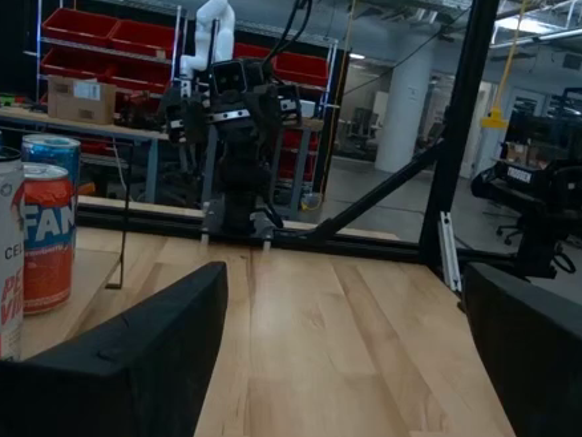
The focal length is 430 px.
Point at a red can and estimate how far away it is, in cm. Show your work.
Location: (51, 209)
Endpoints: (49, 165), (49, 308)
Apparent size = 308 − 165 = 143 px
Real size ≈ 12.5 cm
Distance = focal length × real size / apparent size = 430 × 12.5 / 143 = 37.6 cm
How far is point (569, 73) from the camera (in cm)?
488.3
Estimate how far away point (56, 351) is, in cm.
6.0
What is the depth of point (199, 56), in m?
2.561
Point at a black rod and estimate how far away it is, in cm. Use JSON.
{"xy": [459, 128], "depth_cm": 75.8}
